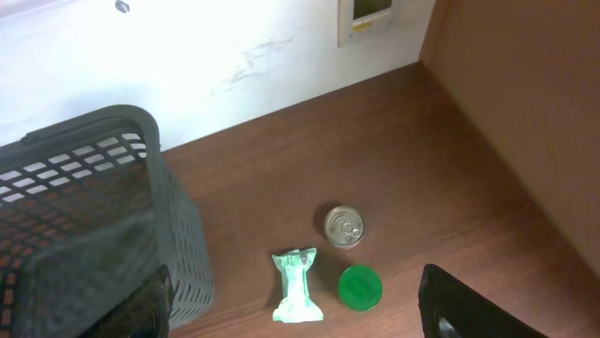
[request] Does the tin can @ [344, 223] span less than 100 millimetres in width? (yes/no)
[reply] yes
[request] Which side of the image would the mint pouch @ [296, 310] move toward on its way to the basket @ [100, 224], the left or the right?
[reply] left
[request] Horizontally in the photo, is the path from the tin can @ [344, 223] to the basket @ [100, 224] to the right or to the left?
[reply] left
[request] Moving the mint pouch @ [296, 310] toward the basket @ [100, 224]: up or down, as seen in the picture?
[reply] up
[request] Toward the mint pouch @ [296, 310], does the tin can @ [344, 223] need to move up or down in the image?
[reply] down
